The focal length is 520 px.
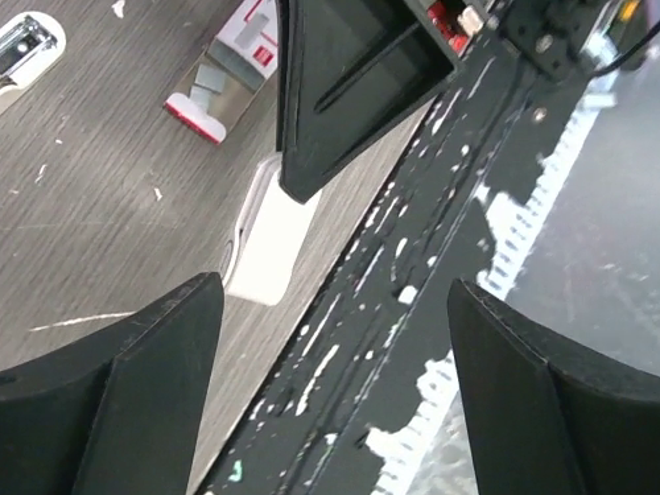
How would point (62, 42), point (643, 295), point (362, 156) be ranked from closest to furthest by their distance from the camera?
point (62, 42) → point (362, 156) → point (643, 295)

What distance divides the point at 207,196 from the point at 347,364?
0.14m

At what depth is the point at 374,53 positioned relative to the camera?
0.613 ft

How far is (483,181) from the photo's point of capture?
1.246ft

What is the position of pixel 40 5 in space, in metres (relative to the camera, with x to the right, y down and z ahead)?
(-0.155, -0.130, 0.273)

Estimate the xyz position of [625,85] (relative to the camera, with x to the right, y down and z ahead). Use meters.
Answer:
(0.255, -0.140, 0.433)

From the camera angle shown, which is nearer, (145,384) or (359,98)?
(145,384)

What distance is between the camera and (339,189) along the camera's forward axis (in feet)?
1.12

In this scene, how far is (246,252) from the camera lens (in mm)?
209

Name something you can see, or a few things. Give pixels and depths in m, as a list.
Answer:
- table (78, 239): 0.284 m

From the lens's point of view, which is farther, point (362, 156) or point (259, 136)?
point (362, 156)

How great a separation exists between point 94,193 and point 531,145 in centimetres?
31.1

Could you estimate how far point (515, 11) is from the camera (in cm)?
37.9

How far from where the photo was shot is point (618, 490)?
0.204 ft

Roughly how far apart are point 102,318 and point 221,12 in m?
0.19

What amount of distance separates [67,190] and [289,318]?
14.8 cm

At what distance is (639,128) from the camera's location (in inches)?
17.33

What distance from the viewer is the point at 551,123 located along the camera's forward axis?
0.40m
